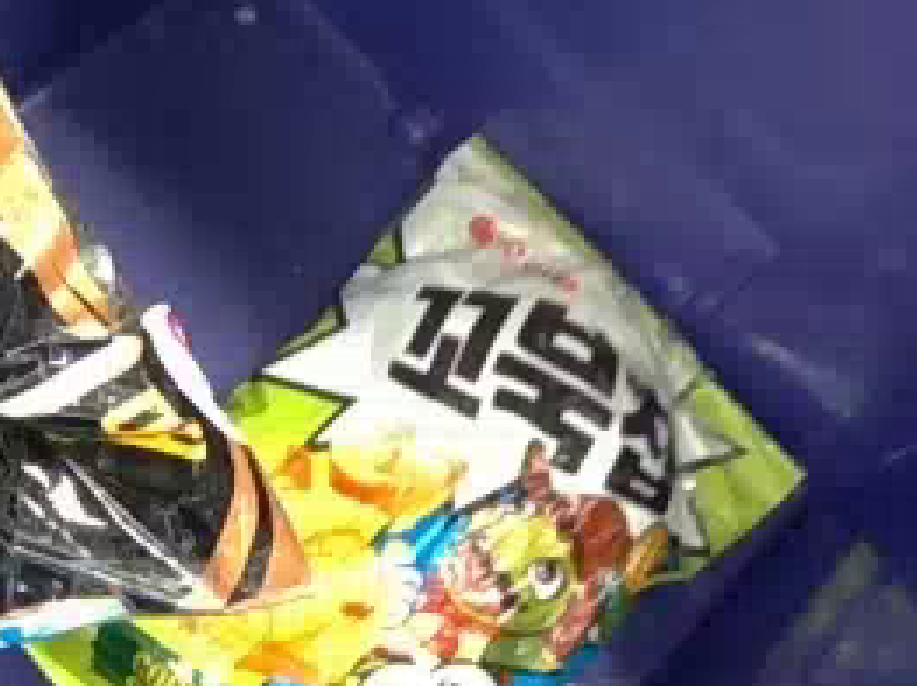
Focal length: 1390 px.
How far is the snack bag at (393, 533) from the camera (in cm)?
39.4
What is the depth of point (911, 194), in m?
0.330
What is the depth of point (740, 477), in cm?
41.9
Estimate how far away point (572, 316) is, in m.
0.407
